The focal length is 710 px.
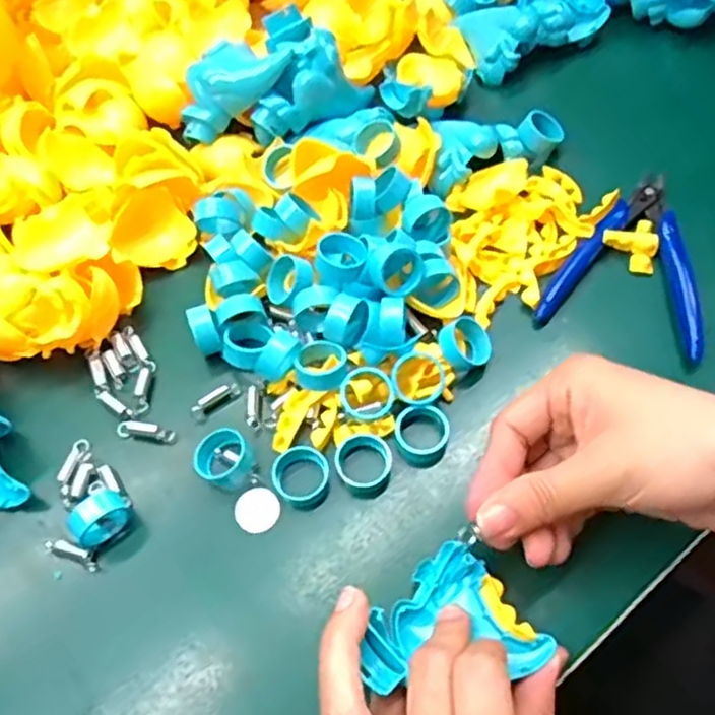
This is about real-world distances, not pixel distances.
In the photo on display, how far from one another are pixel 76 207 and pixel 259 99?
0.398 ft

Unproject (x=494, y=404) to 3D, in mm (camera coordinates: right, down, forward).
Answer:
(66, 23, 344)

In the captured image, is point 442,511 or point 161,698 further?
point 442,511

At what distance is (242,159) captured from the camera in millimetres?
405

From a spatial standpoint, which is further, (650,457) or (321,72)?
(321,72)

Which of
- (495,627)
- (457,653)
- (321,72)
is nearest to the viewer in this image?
(457,653)

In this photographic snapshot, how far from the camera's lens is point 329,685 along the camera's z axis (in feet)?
0.812

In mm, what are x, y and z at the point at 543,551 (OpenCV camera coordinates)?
(74, 77, 282)

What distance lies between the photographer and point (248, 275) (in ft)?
1.188

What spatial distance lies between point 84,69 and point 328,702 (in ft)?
1.192

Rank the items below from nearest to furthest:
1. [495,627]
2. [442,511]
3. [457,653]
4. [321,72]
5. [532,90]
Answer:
[457,653] < [495,627] < [442,511] < [321,72] < [532,90]

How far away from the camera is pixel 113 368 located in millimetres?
361

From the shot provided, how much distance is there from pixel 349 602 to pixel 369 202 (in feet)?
0.667

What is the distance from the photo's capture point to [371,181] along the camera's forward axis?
14.60 inches

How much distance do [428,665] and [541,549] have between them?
66mm

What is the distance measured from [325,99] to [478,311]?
15.4 centimetres

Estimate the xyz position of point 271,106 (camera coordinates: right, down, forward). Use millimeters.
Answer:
(-49, -142, 402)

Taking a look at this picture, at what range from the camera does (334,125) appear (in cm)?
41.6

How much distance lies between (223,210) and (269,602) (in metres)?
0.197

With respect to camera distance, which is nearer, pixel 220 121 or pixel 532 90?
pixel 220 121

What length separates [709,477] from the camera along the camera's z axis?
0.844 feet

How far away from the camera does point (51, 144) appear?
0.401 m

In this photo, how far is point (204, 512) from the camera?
0.327 meters
